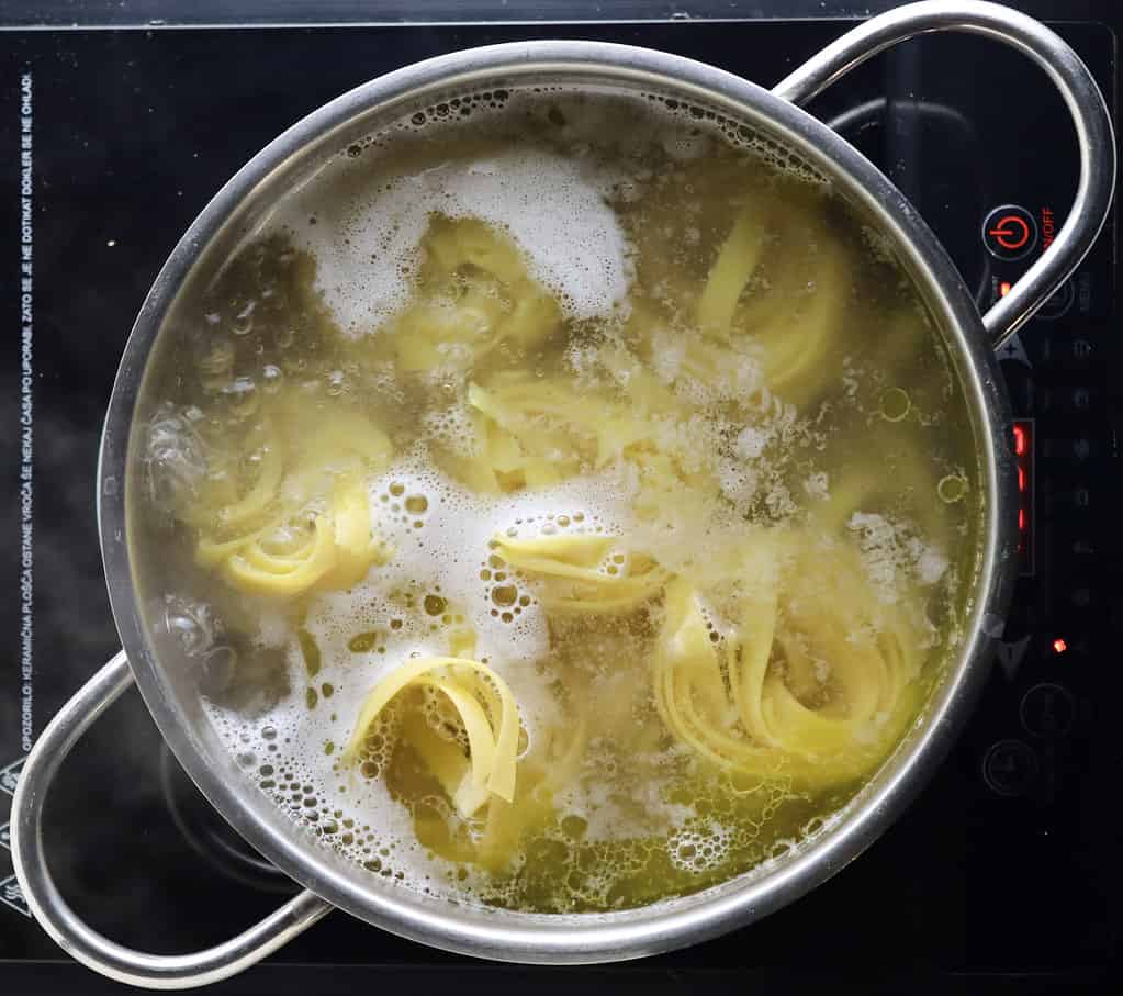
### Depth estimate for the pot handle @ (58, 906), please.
about 44.3 centimeters

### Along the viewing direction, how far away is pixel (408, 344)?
about 44.9 centimeters

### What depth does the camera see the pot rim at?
about 44.1 centimeters

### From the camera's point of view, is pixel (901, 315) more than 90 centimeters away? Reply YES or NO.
NO

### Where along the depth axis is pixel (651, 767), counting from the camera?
about 44.9 centimeters

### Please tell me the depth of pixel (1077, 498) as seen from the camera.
about 47.2 centimeters

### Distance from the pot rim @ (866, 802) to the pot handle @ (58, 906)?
about 21.9 centimeters

